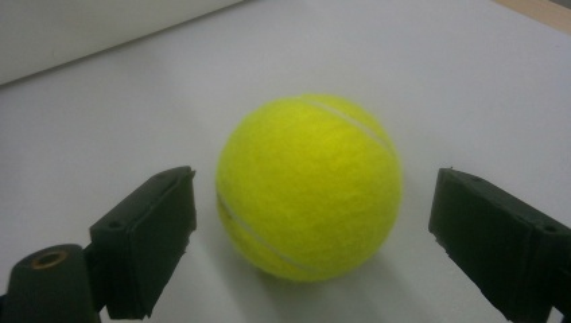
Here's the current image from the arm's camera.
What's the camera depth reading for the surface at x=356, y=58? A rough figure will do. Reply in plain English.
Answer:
The surface at x=356, y=58 lies at roughly 210 mm from the camera.
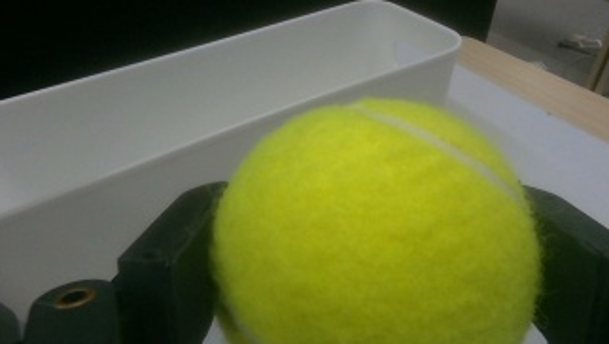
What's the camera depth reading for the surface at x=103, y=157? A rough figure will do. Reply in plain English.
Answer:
The surface at x=103, y=157 lies at roughly 257 mm from the camera.
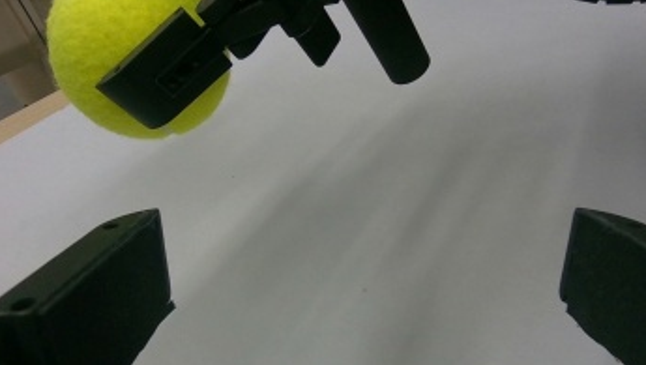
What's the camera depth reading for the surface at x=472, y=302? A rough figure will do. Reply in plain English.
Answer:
The surface at x=472, y=302 lies at roughly 203 mm from the camera.
